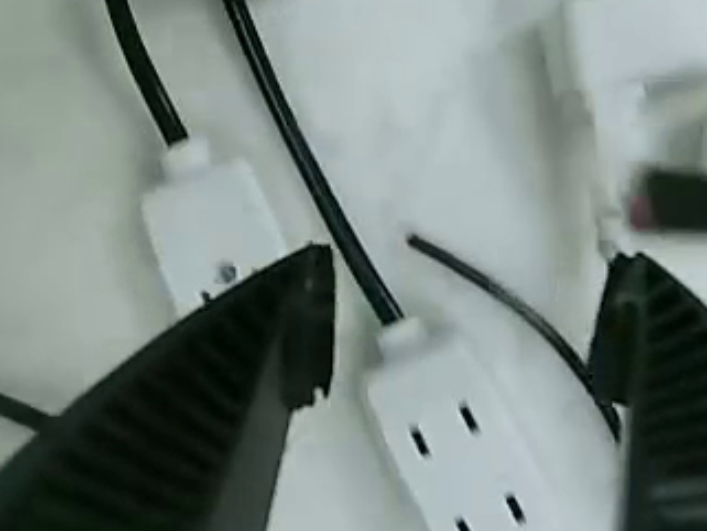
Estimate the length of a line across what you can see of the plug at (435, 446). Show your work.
Actual span ≈ 2.7 cm
Opposite edges: (395, 467), (505, 412)
Span in the image = √((505 - 395)² + (467 - 412)²) = 123 px
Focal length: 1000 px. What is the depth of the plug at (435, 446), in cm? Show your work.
Depth = focal length · actual span / span in the image = 1000 · 2.7 / 123 = 22.0 cm
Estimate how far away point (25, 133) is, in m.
0.253
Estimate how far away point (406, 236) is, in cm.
24.1
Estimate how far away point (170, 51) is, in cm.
25.1
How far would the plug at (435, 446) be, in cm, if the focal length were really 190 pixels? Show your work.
Depth = focal length · actual span / span in the image = 190 · 2.7 / 123 = 4.2 cm
